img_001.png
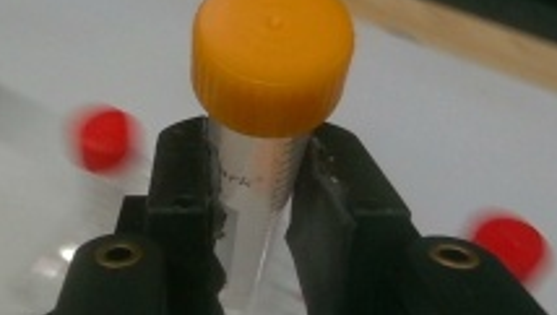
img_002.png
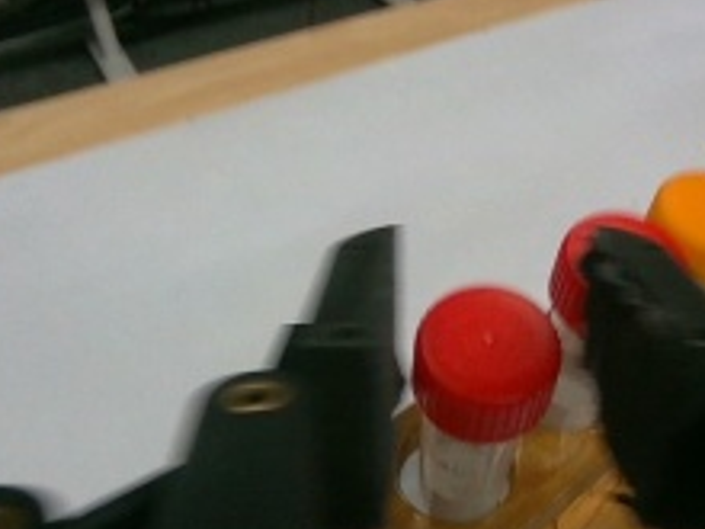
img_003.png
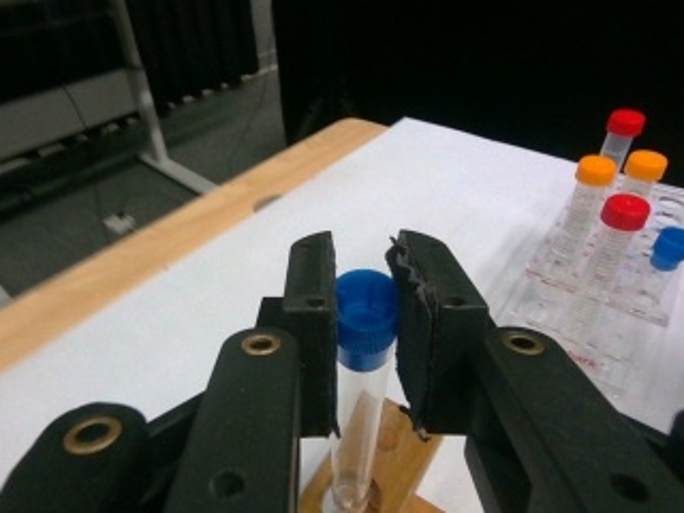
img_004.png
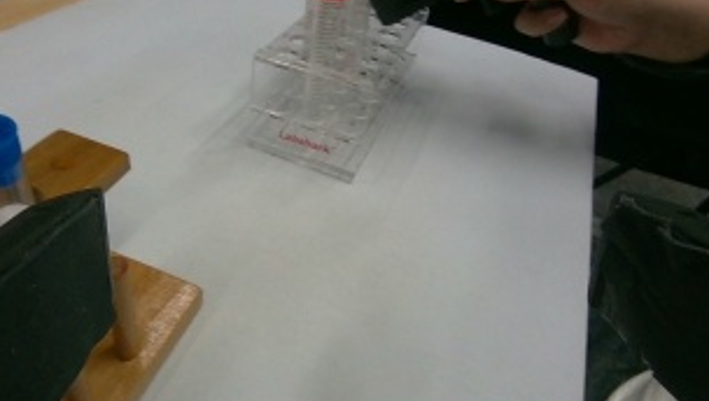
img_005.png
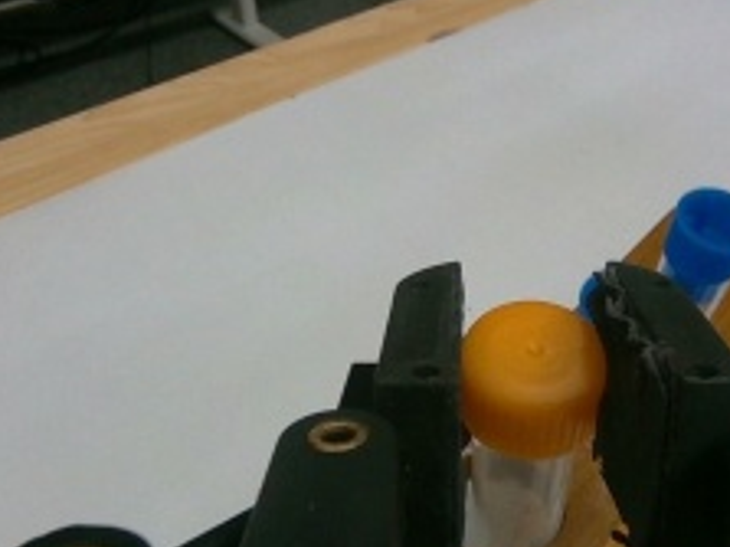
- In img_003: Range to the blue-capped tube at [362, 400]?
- ~10.3 centimeters
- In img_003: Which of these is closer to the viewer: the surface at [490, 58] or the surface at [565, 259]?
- The surface at [565, 259]
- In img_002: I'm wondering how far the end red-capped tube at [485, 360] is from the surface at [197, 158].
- ~29.0 centimeters
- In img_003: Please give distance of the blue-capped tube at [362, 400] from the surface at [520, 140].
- ~106.9 centimeters
